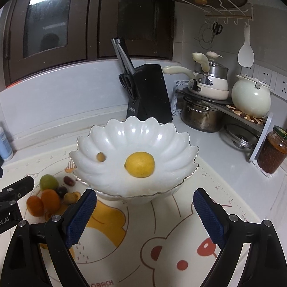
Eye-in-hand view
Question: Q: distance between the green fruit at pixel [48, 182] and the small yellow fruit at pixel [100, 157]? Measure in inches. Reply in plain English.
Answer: Between the green fruit at pixel [48, 182] and the small yellow fruit at pixel [100, 157], the distance is 5.9 inches.

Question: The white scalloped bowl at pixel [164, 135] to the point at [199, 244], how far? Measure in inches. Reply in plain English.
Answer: The straight-line distance between the white scalloped bowl at pixel [164, 135] and the point at [199, 244] is 11.6 inches.

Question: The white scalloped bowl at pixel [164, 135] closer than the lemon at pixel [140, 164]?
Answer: no

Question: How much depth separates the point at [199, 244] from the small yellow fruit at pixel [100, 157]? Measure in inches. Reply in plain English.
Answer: How much farther the small yellow fruit at pixel [100, 157] is than the point at [199, 244] from the camera: 6.6 inches.

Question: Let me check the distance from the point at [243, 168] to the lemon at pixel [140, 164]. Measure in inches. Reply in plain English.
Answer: The Euclidean distance from the point at [243, 168] to the lemon at pixel [140, 164] measures 12.7 inches.

